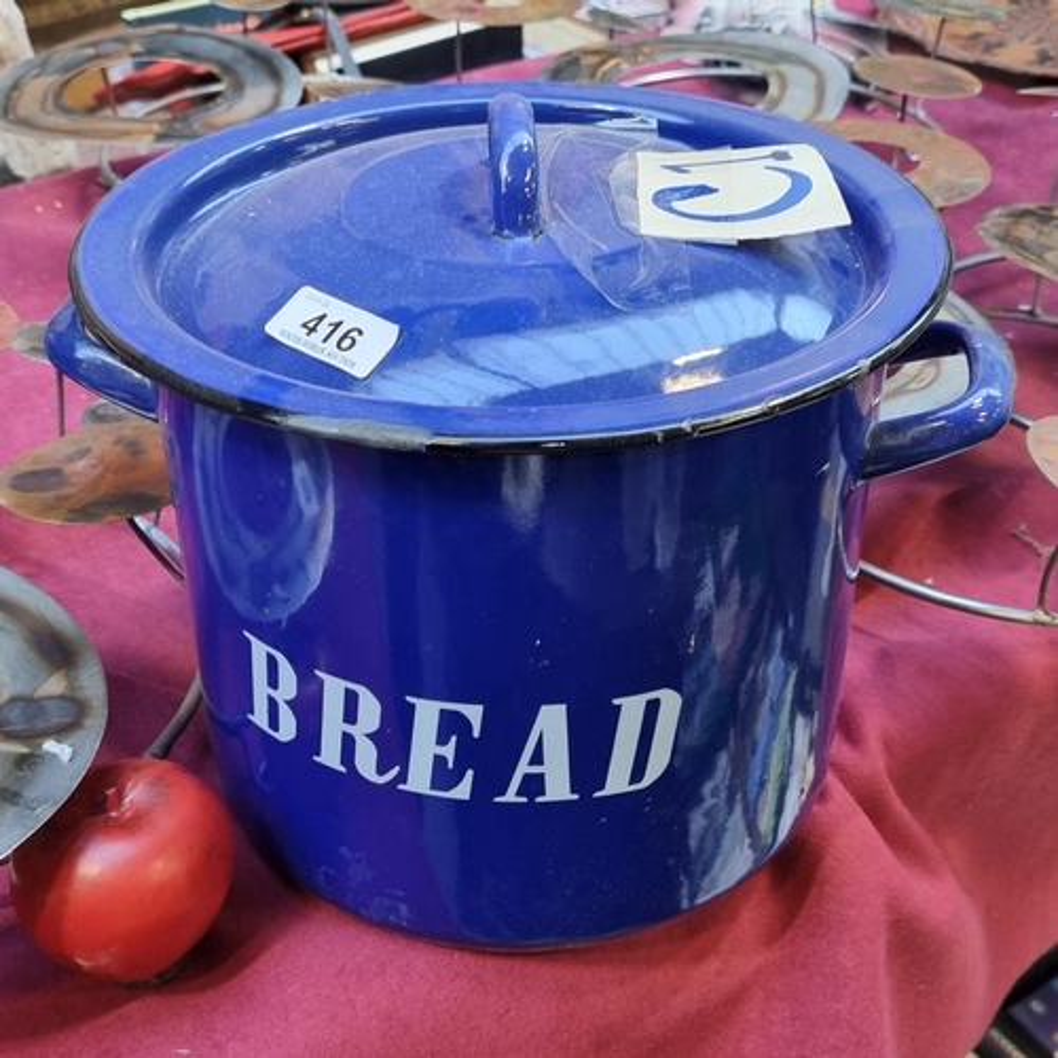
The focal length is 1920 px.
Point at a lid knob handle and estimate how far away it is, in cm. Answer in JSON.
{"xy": [513, 168], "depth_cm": 64.8}
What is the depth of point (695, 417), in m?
0.567
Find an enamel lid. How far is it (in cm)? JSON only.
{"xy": [502, 267], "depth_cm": 64.1}
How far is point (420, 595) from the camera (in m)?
0.608
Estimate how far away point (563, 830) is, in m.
0.664
